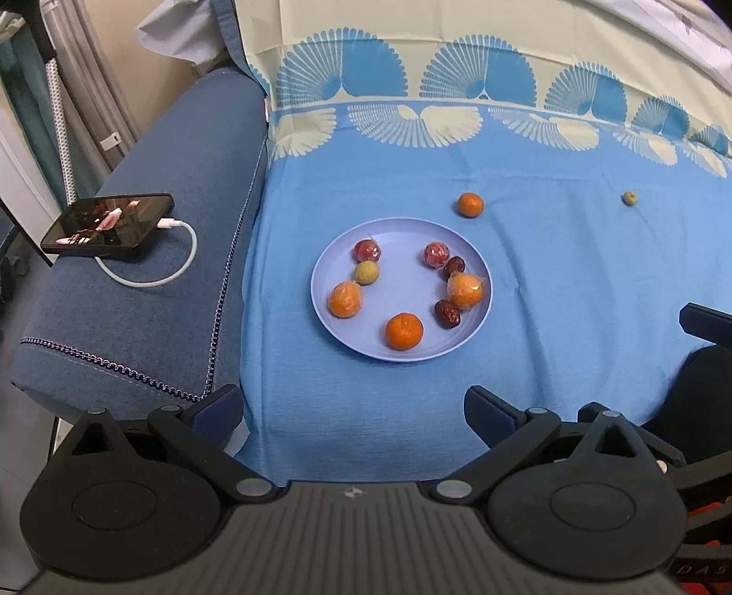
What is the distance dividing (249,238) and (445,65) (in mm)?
536

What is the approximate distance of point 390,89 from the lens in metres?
0.60

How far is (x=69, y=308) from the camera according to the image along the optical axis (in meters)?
0.21

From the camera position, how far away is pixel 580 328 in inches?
13.09

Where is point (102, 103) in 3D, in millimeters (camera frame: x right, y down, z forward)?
(-693, -550, 606)

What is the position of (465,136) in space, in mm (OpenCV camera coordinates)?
(209, -325, 573)

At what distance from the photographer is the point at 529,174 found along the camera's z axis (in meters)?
0.50

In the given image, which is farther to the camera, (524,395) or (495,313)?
(495,313)

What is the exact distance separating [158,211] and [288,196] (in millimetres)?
269

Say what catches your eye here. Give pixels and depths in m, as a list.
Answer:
- pale blue plate [403, 355]: 0.339 m
- blue patterned sheet [572, 275]: 0.376 m
- loose mandarin [470, 205]: 0.446 m
- phone [108, 224]: 0.254 m

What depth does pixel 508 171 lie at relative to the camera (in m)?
0.50

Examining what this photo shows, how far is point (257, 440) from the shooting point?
290 mm

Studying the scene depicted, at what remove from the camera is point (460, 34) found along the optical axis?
1.661 ft

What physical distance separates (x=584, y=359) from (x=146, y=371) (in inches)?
16.76

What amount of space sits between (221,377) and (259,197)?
0.33 m

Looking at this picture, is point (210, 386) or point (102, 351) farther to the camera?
point (210, 386)

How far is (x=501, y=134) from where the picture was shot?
1.869 feet

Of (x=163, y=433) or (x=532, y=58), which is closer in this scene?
(x=163, y=433)
